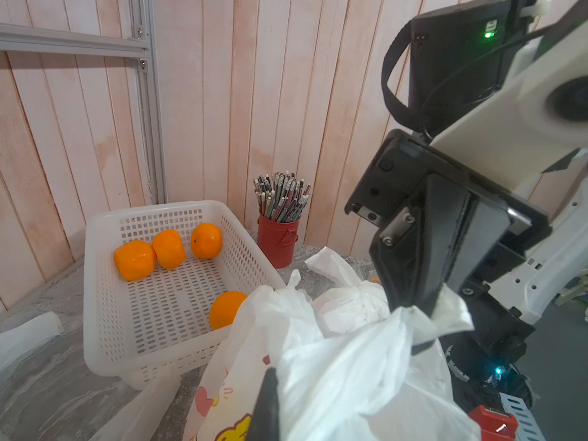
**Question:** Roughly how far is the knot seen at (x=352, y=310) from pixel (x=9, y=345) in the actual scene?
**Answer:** 47 centimeters

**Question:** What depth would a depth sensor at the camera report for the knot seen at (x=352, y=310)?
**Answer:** 32 centimeters

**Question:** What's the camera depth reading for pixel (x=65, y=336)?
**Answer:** 41 centimeters

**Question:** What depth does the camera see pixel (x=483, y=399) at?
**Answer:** 43 centimeters

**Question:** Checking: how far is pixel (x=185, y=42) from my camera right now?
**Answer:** 62 centimeters

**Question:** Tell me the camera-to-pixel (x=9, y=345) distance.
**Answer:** 37 centimeters

